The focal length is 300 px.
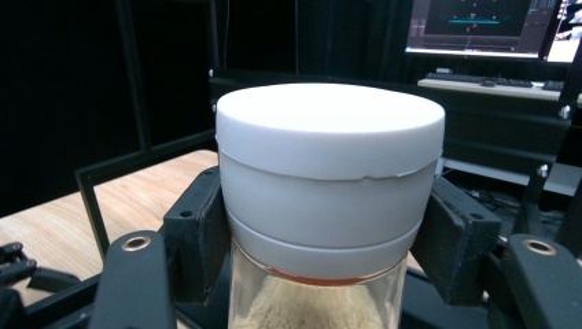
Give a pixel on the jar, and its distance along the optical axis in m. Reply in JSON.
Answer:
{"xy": [330, 206], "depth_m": 0.063}

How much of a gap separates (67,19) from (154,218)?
2.885 feet

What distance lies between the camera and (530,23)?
1.286 meters

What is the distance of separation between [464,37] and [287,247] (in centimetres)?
178.2

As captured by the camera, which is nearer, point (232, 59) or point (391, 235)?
point (391, 235)

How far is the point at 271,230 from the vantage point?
6.9 cm

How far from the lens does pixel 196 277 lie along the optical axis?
72 mm

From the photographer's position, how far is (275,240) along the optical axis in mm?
70

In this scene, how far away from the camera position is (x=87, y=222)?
1.407ft

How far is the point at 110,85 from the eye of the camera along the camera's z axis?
1080 mm

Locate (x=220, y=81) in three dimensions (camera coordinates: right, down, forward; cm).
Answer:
(-8.9, -10.5, 37.9)

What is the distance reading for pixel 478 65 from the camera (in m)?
1.502

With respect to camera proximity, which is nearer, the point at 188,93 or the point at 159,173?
the point at 159,173

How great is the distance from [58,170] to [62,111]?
0.671 ft

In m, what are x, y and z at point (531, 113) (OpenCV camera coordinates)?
(0.183, -0.039, 0.224)

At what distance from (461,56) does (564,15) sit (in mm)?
400

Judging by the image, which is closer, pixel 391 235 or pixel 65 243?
pixel 391 235

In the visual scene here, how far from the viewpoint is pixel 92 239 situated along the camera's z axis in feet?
1.298
